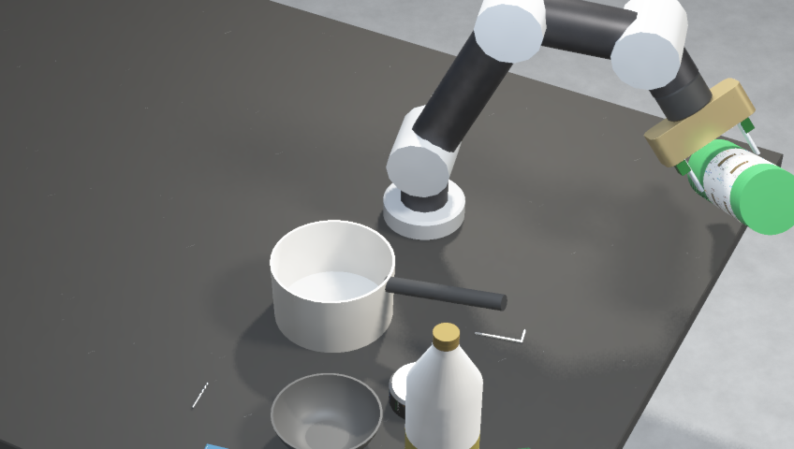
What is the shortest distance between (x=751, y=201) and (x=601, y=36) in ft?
0.963

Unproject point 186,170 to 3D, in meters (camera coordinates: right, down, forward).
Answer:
(-0.324, -0.083, 2.580)

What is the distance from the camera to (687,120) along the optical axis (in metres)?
2.267

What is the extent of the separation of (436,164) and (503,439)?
16.78 inches

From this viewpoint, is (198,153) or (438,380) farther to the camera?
(198,153)

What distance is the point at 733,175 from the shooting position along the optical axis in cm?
221.5

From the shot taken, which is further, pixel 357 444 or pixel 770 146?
pixel 770 146

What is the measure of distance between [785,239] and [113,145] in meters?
1.471

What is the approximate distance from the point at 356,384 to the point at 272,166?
0.532 m

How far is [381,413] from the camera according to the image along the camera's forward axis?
2127 millimetres

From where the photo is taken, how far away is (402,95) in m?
2.734

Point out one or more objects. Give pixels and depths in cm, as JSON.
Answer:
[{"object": "pot", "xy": [346, 275], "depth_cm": 239.2}]

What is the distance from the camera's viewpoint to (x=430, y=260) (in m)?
2.425

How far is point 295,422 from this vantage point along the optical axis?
7.103 feet

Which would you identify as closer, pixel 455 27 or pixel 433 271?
pixel 433 271

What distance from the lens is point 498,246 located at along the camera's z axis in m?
2.449

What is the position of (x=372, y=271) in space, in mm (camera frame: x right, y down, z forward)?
(-35, 67, 2372)

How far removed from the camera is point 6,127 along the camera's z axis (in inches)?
104.71
